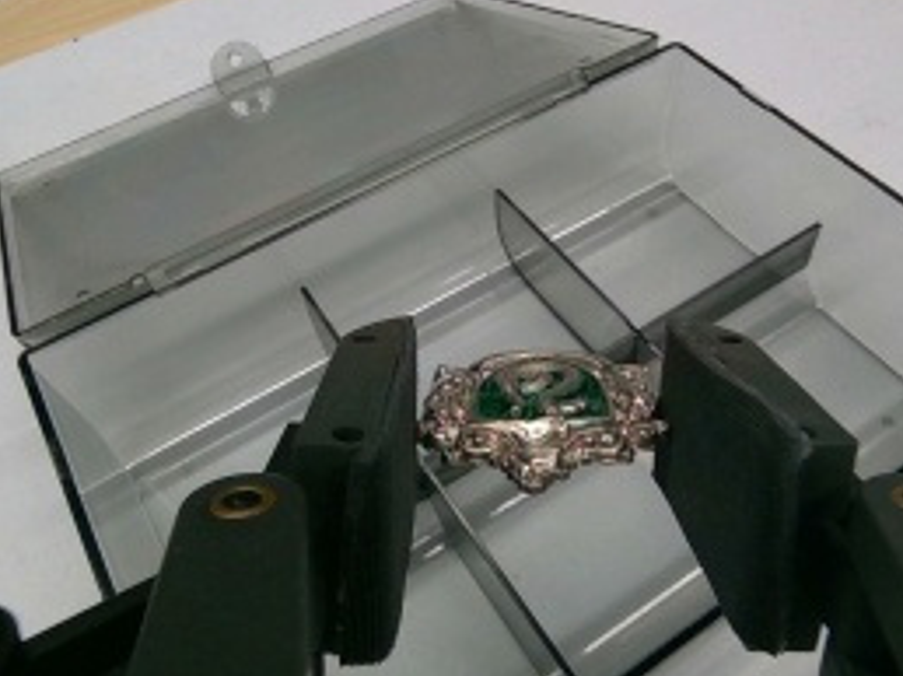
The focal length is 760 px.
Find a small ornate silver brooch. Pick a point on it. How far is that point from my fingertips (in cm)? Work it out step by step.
Where the fingertips would meet: pixel (555, 418), depth ≈ 11.2 cm
Small ornate silver brooch: pixel (533, 415), depth ≈ 9.2 cm
Ahead = object depth - fingertip depth = 9.2 - 11.2 = -2.0 cm
Right of the fingertips ≈ -0.5 cm
Down from the fingertips ≈ -0.2 cm
Straight-line distance = √(ahead² + right² + down²) = √((-2.0)² + (-0.5)² + (-0.2)²) = 2.1 cm
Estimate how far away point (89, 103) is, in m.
0.281
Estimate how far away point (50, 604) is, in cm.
17.4
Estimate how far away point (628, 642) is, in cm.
16.1
